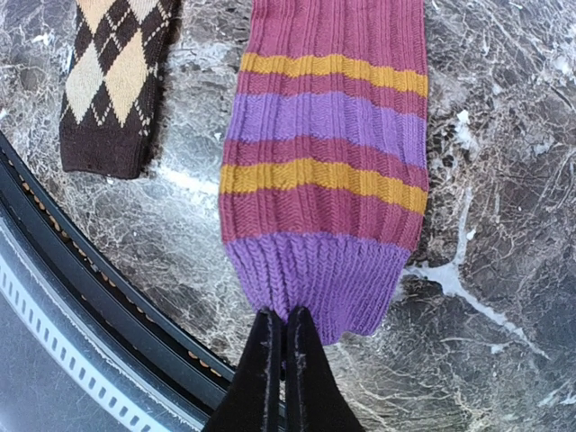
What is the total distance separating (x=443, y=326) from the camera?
0.439 ft

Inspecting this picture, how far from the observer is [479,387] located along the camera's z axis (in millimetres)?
134

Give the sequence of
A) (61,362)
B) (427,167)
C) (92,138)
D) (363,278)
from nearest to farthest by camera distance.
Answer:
(363,278)
(427,167)
(92,138)
(61,362)

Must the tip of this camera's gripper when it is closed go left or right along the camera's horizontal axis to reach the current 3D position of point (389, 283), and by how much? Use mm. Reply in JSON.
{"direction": "right", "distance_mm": 39}

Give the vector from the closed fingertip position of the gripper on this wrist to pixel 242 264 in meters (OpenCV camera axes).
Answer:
(-0.012, -0.016, 0.010)

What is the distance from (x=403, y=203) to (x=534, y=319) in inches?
4.38

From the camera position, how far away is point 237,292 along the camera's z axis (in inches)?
5.94

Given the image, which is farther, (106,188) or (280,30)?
(106,188)

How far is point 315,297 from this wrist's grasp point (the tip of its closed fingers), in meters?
0.014

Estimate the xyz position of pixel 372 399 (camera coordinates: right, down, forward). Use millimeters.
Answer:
(52, 102, 147)

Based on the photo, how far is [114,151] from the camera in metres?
0.144

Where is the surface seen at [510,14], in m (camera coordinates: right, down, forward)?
(0.118, -0.103, 0.103)

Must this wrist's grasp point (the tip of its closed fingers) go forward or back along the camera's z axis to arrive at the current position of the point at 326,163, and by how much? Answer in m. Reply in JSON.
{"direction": "forward", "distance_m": 0.026}

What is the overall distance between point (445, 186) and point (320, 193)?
0.066 metres

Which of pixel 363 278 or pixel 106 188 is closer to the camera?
pixel 363 278

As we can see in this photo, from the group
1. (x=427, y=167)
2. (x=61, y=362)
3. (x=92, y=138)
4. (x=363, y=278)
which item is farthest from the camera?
(x=61, y=362)

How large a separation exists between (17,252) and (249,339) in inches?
8.96

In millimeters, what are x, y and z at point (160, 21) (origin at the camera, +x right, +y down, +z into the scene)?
(-62, -102, 130)

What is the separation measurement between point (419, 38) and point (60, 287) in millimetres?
263

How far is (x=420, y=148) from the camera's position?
11.6 centimetres

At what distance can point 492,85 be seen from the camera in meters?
0.113

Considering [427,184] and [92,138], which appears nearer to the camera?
[427,184]

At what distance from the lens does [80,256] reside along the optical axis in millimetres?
176

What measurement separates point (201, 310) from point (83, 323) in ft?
0.330

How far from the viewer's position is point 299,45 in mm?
116

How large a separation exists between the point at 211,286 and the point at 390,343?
0.315 ft

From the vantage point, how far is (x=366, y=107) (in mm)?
113
